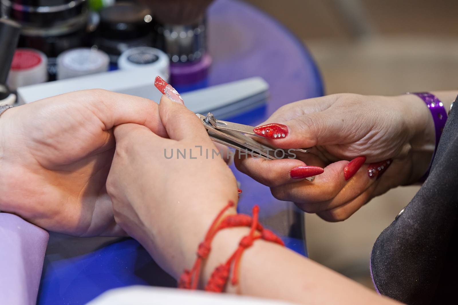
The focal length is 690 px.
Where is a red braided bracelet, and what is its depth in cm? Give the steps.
Location: (235, 258)
Edge pixels: (189, 288), (258, 207)
Size in the image = sqrt((258 - 189)^2 + (288 - 207)^2) = 106 px
True size: about 5.7 cm
Distance = focal length * true size / size in the image = 690 * 5.7 / 106 = 37.1 cm
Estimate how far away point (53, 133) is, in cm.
42.1
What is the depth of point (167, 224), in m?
0.381
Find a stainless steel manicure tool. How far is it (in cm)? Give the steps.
Location: (244, 139)
Edge pixels: (196, 114), (314, 176)
Size in the image = sqrt((314 - 196)^2 + (176 - 114)^2) = 133 px
True size: about 8.8 cm
Distance = focal length * true size / size in the image = 690 * 8.8 / 133 = 45.7 cm
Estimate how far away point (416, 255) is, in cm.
42.0
